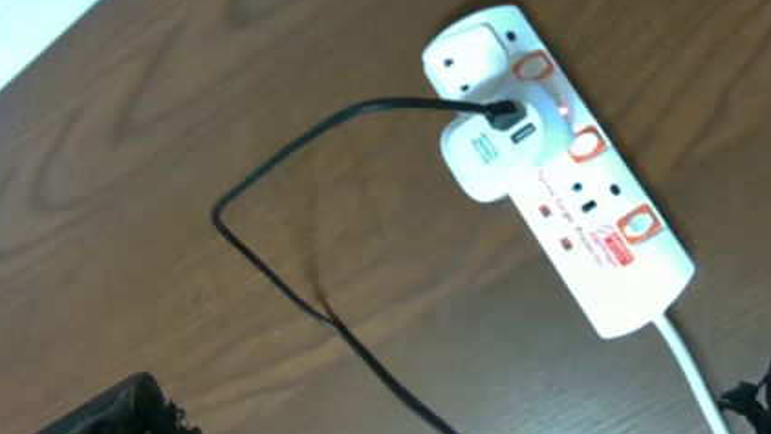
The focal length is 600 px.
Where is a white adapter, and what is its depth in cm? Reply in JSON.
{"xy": [542, 160], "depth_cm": 32.4}
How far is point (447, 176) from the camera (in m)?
0.390
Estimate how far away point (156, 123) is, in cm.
46.2
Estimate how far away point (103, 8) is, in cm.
47.9
